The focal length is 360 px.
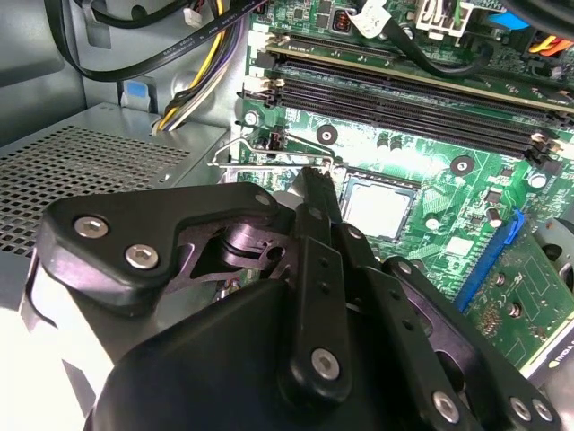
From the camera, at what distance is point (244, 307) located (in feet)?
0.251

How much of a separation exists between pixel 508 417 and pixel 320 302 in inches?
1.79

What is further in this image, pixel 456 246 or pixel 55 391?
pixel 456 246

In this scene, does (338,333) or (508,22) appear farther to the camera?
(508,22)

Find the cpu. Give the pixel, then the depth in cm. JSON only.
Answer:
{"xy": [377, 206], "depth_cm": 20.9}

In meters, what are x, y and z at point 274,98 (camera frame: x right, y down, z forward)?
(-0.006, -0.059, 0.181)

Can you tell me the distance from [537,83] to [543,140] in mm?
26

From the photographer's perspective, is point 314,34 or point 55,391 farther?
point 314,34

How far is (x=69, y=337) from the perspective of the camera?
7.1cm

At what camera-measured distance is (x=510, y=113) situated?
169mm

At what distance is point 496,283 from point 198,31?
20.3 centimetres

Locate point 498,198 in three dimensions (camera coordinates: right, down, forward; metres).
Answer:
(0.117, -0.008, 0.194)

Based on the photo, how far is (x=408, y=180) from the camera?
7.95 inches

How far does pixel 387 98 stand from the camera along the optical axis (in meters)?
0.176

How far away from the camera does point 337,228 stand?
128 millimetres

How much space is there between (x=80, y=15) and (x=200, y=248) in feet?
0.592

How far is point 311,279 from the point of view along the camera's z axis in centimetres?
8.4

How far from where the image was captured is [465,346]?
9.5 centimetres
